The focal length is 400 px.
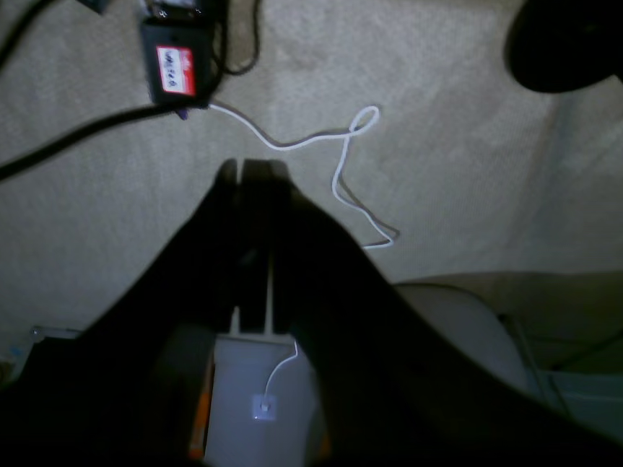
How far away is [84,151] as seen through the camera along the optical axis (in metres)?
0.546

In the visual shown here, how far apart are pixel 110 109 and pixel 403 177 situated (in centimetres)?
43.1

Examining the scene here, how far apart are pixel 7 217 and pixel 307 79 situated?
58.4cm

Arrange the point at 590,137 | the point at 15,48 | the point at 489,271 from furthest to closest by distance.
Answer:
the point at 489,271 > the point at 590,137 > the point at 15,48

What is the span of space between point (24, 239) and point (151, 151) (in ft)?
1.207

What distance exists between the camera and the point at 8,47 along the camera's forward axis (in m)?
0.420

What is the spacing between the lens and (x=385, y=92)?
50.3cm

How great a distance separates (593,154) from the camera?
0.609 meters

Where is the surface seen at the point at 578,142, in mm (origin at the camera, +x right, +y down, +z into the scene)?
(363, -126, 590)

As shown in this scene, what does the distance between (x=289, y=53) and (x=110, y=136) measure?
0.280 metres

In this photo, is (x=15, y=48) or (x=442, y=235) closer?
(x=15, y=48)

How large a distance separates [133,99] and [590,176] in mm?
668

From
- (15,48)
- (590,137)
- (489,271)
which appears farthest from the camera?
(489,271)

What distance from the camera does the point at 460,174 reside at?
0.622 metres

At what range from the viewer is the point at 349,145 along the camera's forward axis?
1.855 feet

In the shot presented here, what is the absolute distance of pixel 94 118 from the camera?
506mm

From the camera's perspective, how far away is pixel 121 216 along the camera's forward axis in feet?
2.169

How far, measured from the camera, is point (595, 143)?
592 millimetres

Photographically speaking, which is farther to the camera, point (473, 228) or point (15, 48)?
point (473, 228)

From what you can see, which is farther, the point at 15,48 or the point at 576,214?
the point at 576,214

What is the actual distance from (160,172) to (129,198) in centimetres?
8.7

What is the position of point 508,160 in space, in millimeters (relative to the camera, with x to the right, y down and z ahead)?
(280, -106, 608)

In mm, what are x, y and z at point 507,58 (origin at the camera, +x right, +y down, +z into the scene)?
(223, -202, 483)
